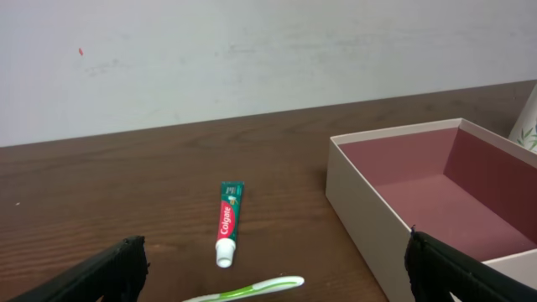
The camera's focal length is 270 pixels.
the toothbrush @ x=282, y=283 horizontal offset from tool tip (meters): 0.01 right
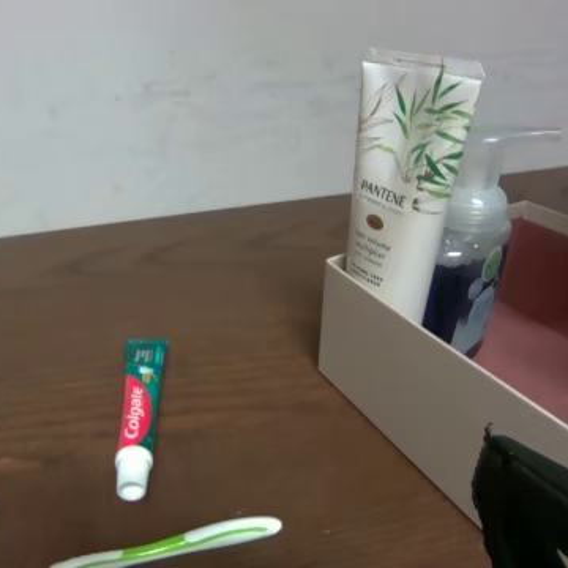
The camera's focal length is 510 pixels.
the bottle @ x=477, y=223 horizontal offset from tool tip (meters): 0.15 right
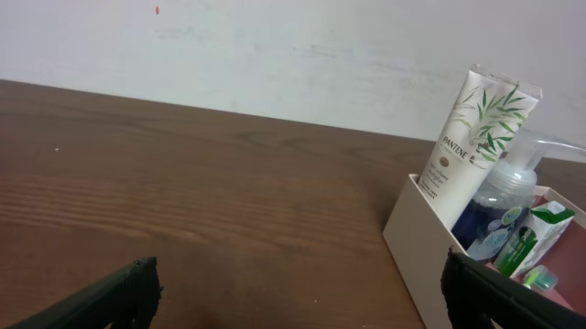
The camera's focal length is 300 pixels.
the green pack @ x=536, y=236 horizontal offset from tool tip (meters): 0.25 right
